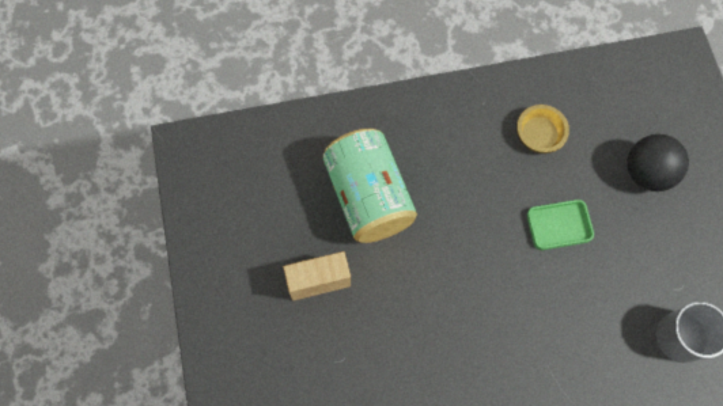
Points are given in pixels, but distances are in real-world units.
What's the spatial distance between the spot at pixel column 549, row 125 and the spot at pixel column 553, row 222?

about 12.2 centimetres

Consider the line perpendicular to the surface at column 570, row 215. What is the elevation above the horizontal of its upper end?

about 90 deg

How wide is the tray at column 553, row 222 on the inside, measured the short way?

about 4.6 centimetres

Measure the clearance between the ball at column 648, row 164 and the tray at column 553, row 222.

about 6.1 centimetres

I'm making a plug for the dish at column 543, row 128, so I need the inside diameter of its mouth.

about 5.2 centimetres

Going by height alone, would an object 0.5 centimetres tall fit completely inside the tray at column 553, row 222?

yes

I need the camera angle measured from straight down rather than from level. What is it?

about 19 deg

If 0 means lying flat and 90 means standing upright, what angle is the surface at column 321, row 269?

about 0 deg

